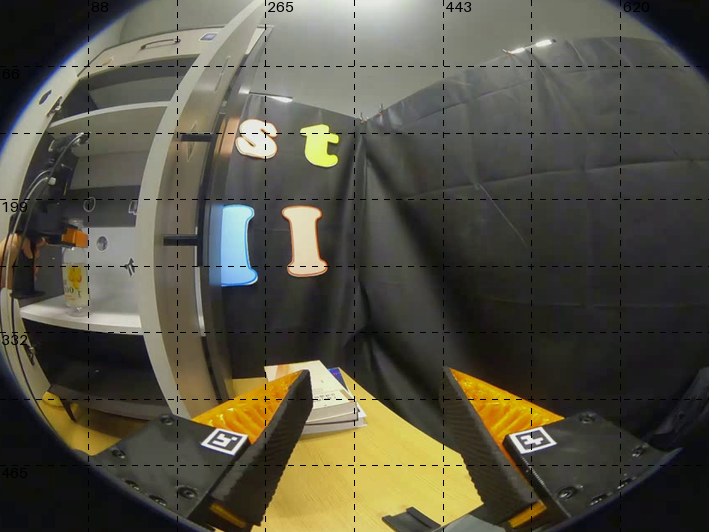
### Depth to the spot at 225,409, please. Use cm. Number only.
9.4

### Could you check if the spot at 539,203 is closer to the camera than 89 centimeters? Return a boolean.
True

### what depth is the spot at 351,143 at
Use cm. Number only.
116.6

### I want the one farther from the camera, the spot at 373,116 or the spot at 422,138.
spot at 373,116

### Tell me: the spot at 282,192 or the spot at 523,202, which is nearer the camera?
spot at 523,202

